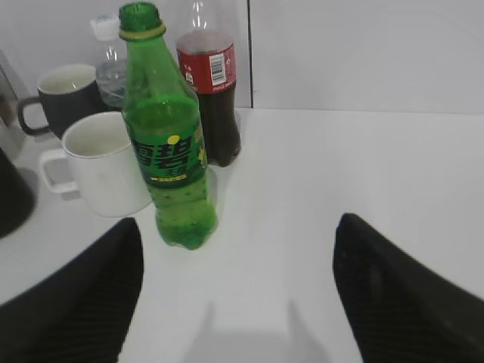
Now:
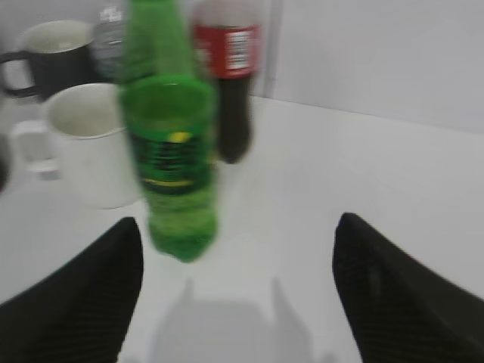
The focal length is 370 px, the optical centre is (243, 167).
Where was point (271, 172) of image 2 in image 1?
[259, 169]
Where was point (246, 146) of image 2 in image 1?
[234, 150]
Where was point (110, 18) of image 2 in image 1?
[109, 58]
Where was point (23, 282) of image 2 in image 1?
hidden
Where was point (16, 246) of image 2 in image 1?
[51, 253]
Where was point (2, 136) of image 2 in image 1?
[24, 169]
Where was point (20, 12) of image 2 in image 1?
[29, 63]
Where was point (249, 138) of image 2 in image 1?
[236, 143]
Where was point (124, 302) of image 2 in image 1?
on the gripper
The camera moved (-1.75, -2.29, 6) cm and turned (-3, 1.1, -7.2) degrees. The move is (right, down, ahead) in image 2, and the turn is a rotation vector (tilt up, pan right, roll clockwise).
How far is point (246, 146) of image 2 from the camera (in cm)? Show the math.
Match in image 1: (234, 150)
Lens distortion: small
Corrected for the turn = (234, 150) rotated by (3, -1.1, 7.2) degrees = (230, 129)
Shift in y = 129 - 146 = -17 px
Pixels from centre = 129 - 167 = -38 px
Depth = (focal length * move down - pixels from centre * move ahead) / shift = (370 * (-2.29) - (-38) * 6) / (-17) = (-847.3 - (-228)) / (-17) = -619.3 / (-17) = 36.4 cm
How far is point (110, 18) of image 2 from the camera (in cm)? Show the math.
Match in image 1: (109, 58)
Lens distortion: small
Corrected for the turn = (109, 58) rotated by (3, -1.1, 7.2) degrees = (115, 19)
Shift in x = 115 - 110 = 5 px, too small to triangulate
Depth: about 39.8 cm
